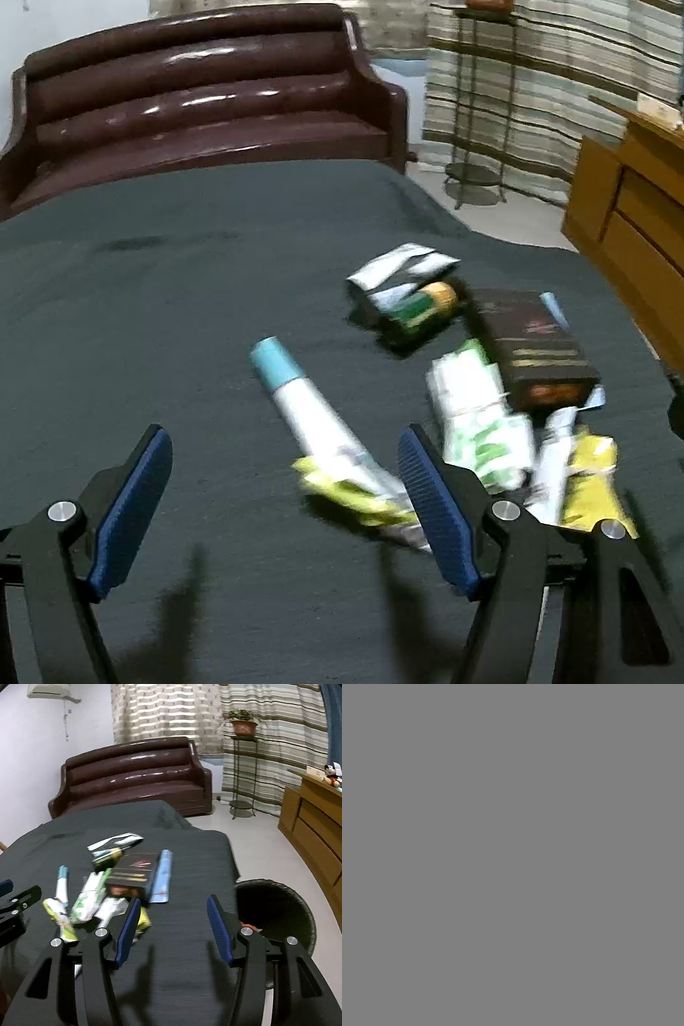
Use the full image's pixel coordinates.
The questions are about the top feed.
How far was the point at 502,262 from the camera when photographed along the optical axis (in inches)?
11.61

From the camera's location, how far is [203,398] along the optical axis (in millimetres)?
197

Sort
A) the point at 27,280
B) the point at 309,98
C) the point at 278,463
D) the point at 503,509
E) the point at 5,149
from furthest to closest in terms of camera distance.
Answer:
the point at 309,98, the point at 5,149, the point at 27,280, the point at 278,463, the point at 503,509

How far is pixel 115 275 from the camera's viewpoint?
274mm

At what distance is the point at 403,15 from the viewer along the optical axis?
1.576 metres

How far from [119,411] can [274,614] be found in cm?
13.1

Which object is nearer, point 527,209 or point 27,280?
point 27,280

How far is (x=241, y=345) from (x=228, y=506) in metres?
0.099

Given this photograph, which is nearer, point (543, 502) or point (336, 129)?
point (543, 502)

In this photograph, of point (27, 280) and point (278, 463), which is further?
point (27, 280)

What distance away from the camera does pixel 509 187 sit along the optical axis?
6.165 feet

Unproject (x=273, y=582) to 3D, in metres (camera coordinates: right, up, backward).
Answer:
(-0.024, -0.094, -0.133)

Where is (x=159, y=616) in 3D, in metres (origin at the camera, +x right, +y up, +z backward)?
(-0.066, -0.108, -0.115)

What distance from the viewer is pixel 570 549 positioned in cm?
7.0

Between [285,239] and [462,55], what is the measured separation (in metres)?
1.928

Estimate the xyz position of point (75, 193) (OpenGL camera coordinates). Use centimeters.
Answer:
(-37.7, 21.5, -45.0)

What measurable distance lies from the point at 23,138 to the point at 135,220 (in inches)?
65.28

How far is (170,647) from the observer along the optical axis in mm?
107

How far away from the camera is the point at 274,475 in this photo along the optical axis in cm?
16.8

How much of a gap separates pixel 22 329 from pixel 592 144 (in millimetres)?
1759

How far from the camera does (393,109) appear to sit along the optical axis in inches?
57.63

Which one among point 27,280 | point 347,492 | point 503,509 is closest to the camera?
point 503,509

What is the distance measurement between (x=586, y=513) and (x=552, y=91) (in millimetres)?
2059
